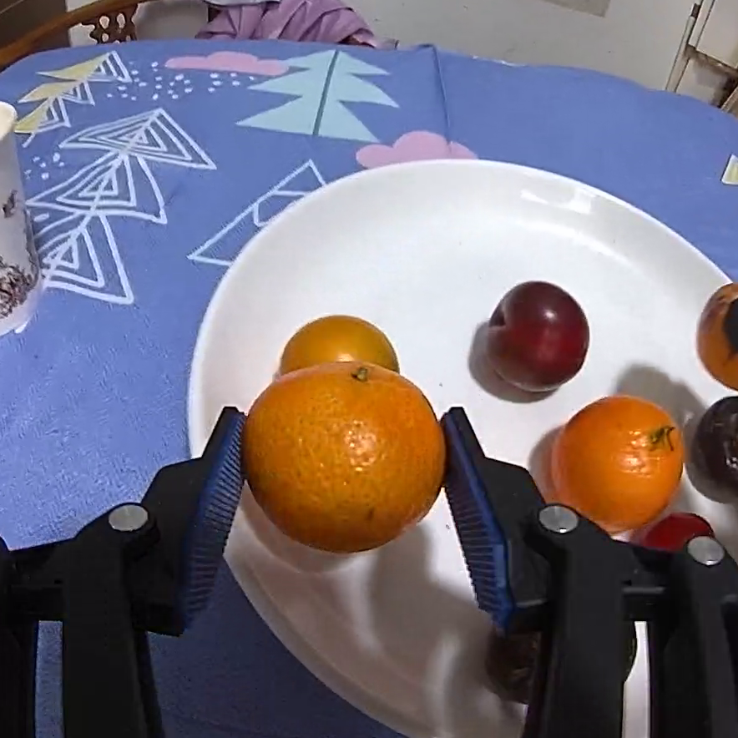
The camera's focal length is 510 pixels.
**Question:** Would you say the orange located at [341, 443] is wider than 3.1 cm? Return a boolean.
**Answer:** true

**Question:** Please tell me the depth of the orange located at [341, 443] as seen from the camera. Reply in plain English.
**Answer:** The orange located at [341, 443] is at a depth of 9.6 cm.

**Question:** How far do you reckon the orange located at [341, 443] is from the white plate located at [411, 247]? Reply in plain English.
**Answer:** The estimated distance from the white plate located at [411, 247] to the orange located at [341, 443] is 14.5 cm.

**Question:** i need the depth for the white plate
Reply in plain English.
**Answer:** From the viewpoint of this photo, the white plate is 22.9 cm away.

